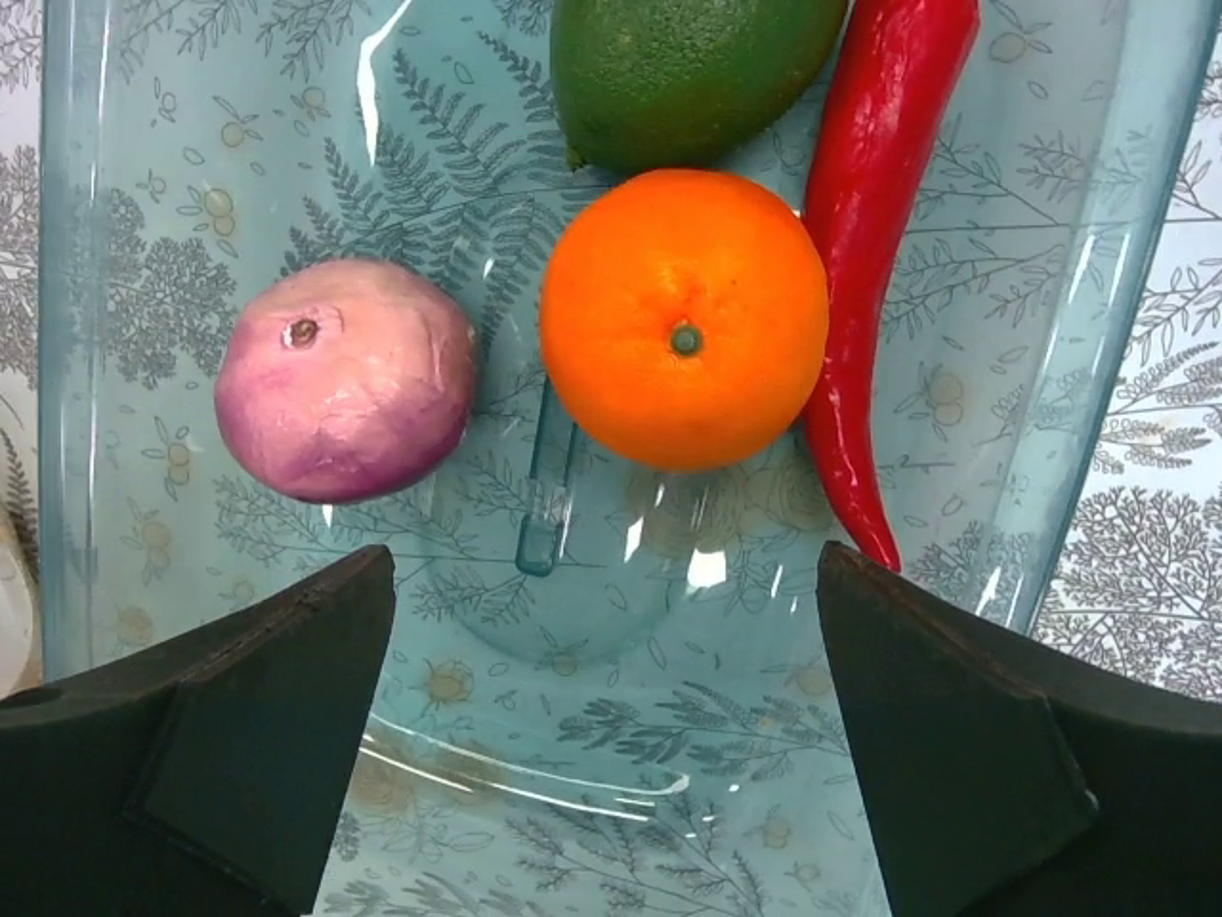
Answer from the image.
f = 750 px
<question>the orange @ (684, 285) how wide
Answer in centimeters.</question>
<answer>7 centimeters</answer>
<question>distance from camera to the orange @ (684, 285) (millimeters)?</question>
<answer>164 millimeters</answer>
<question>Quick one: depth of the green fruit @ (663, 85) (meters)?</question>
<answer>0.17 meters</answer>
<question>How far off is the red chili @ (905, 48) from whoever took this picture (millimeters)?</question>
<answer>180 millimeters</answer>
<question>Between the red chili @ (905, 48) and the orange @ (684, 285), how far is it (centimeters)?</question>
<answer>8 centimeters</answer>
